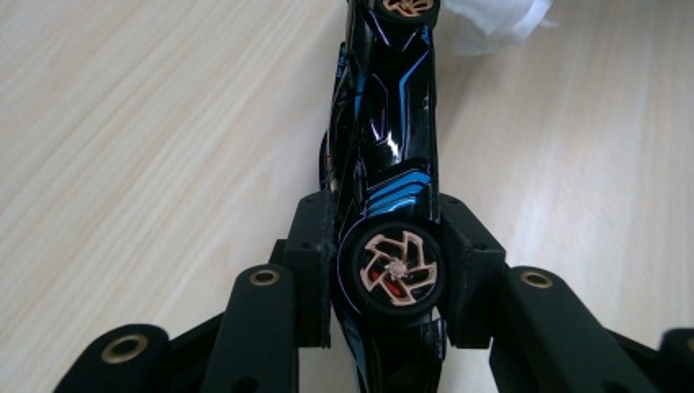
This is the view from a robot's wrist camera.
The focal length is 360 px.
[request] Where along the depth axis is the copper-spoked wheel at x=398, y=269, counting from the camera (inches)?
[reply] Close to 2.9 in.
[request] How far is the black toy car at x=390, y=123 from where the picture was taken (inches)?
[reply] 3.6 in, roughly.
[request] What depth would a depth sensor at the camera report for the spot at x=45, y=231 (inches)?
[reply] Its depth is about 6.5 in.
